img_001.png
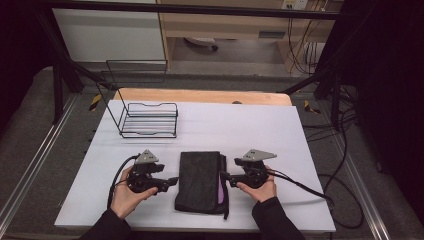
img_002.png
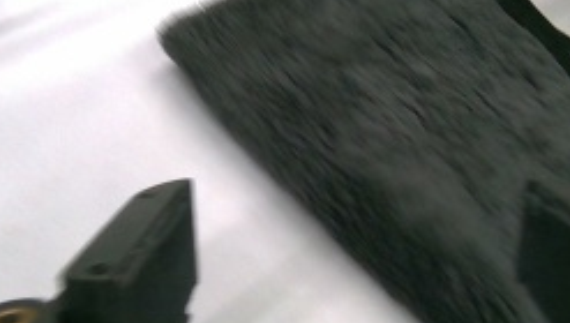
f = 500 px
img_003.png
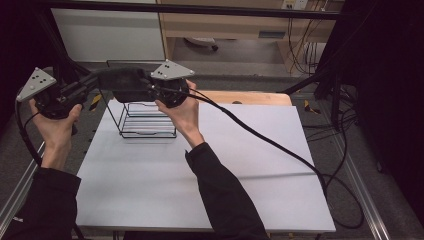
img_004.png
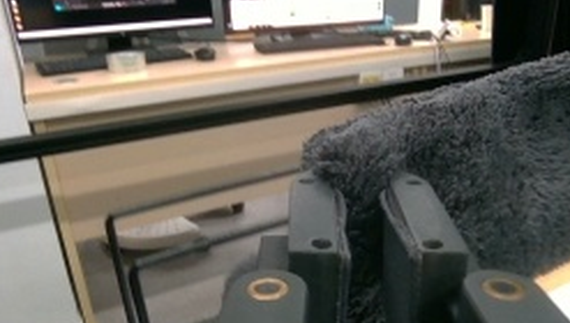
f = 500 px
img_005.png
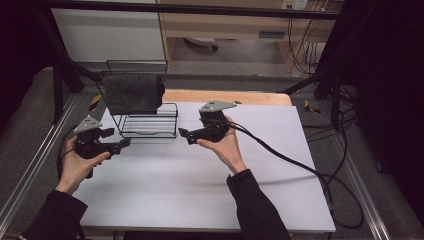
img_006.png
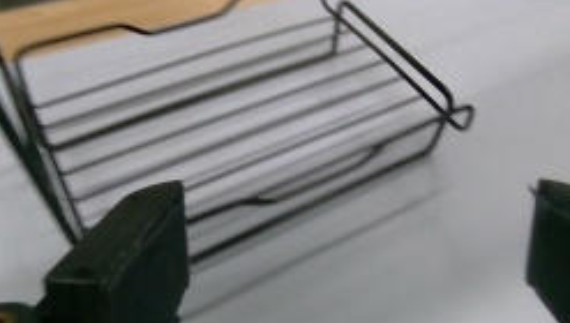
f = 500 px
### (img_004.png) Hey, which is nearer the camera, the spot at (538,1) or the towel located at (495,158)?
Closer: the towel located at (495,158)

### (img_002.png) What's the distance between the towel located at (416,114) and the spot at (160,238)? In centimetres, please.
Just about 12.1 centimetres.

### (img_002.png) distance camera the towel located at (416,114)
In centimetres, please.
The camera is 17.6 centimetres from the towel located at (416,114).

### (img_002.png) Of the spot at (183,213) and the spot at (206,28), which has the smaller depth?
The spot at (183,213) is the nearer one.

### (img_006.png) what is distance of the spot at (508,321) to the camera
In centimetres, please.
Roughly 23.1 centimetres.

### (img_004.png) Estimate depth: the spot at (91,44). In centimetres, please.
Close to 166.6 centimetres.

